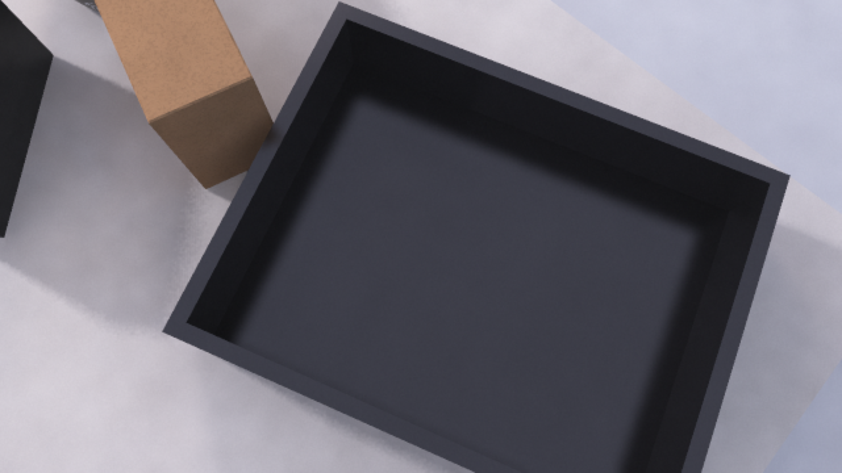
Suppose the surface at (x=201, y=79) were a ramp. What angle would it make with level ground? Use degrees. about 0 deg
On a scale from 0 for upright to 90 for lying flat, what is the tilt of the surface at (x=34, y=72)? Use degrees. about 0 deg
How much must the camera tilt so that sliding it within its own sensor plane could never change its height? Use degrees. about 16 deg
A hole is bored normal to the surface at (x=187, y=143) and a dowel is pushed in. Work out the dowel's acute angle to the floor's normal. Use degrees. about 90 deg
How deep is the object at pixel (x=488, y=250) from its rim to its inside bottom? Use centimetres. about 4.1 centimetres
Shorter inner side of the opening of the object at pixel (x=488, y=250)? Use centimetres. about 15.9 centimetres
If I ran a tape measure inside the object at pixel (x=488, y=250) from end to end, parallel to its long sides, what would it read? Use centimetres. about 20.9 centimetres
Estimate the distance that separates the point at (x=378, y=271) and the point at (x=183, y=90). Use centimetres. about 12.2 centimetres
